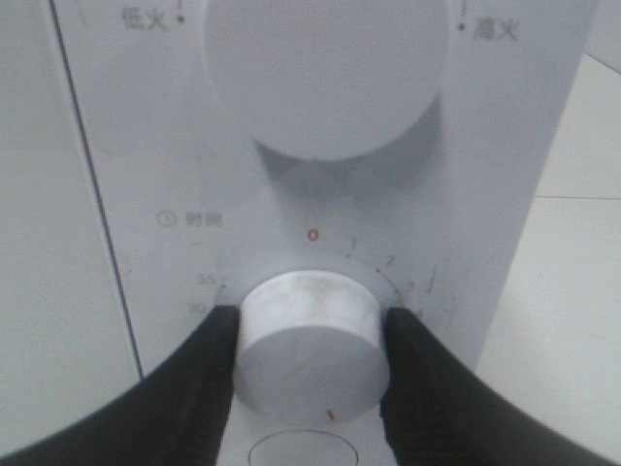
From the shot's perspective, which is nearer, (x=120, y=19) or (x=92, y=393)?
(x=120, y=19)

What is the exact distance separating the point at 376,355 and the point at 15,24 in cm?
9.4

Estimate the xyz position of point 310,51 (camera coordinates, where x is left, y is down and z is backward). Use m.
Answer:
(0.000, -0.024, -0.071)

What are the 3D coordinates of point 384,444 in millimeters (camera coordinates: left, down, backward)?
(-23, 70, -150)

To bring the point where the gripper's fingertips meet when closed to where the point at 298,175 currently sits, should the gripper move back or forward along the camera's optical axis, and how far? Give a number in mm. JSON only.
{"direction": "back", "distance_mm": 20}

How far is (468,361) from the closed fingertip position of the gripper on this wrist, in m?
0.04

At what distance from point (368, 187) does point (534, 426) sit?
51 millimetres

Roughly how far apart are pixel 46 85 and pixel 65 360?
78 mm

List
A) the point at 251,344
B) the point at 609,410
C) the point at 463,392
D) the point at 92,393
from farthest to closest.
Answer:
the point at 609,410
the point at 92,393
the point at 251,344
the point at 463,392

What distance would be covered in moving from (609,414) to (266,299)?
0.20 meters

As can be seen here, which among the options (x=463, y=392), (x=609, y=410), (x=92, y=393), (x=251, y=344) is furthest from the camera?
(x=609, y=410)

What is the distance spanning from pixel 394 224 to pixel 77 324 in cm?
8.4

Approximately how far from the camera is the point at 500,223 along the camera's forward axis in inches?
4.20

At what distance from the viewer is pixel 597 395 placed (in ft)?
0.77

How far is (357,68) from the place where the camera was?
7.2cm

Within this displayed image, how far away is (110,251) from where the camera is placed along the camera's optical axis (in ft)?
0.37

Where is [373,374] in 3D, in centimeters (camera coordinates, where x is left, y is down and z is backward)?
(-1.4, 3.5, -10.9)

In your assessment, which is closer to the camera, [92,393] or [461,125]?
[461,125]

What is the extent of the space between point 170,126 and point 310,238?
38mm

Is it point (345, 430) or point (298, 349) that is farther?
point (345, 430)

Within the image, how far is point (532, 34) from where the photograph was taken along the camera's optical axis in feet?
0.28

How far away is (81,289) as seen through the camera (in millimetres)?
118

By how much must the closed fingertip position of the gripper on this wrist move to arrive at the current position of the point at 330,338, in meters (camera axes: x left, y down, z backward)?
(-0.004, -0.005, 0.018)

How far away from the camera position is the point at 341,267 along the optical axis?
0.11 metres

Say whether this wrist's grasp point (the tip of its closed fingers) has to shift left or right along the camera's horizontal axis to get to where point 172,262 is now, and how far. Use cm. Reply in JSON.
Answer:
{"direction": "left", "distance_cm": 3.3}

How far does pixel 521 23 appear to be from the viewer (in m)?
0.08

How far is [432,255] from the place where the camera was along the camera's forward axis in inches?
4.38
